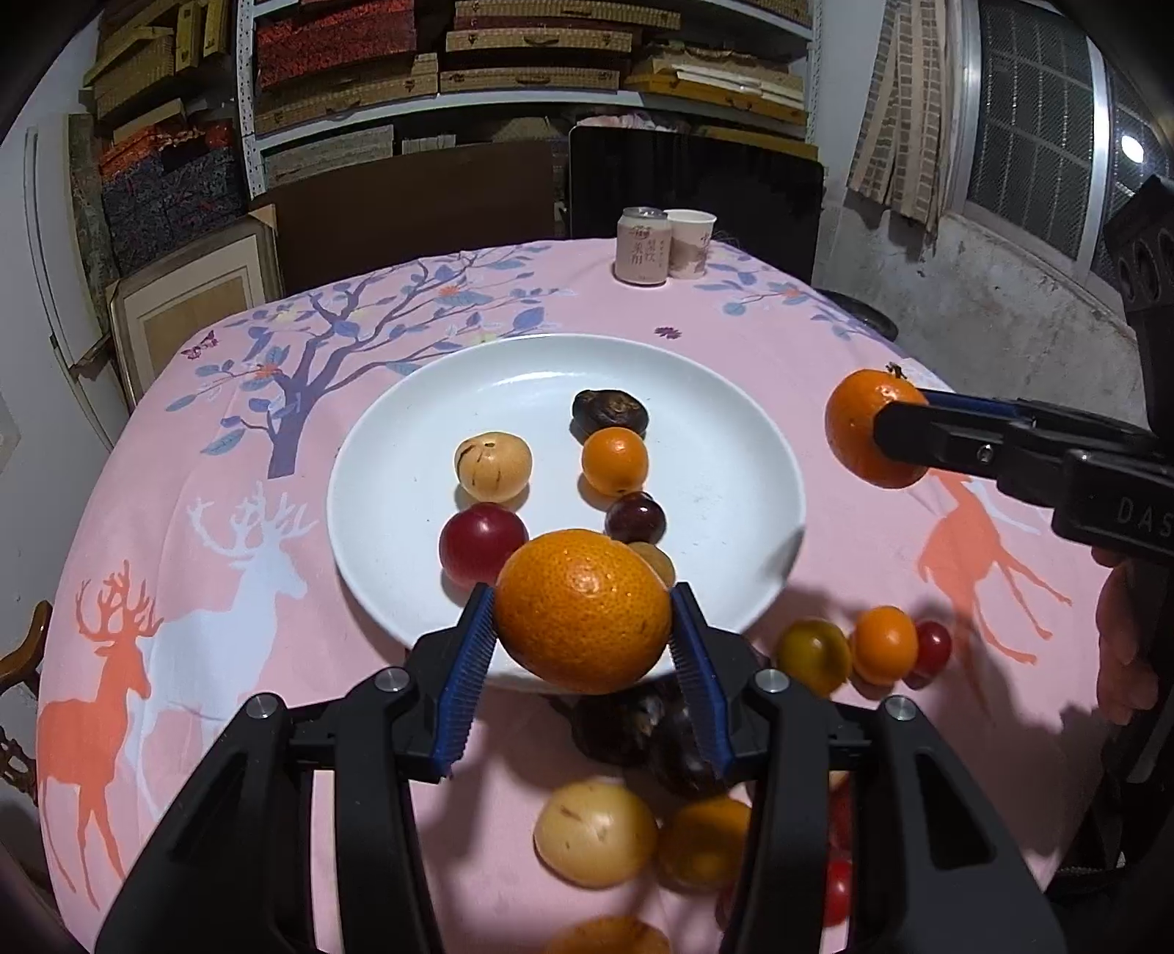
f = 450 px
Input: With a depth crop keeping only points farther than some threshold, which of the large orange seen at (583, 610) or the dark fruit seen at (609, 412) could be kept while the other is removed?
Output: the dark fruit
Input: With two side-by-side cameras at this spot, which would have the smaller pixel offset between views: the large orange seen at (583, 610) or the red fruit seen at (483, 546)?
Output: the red fruit
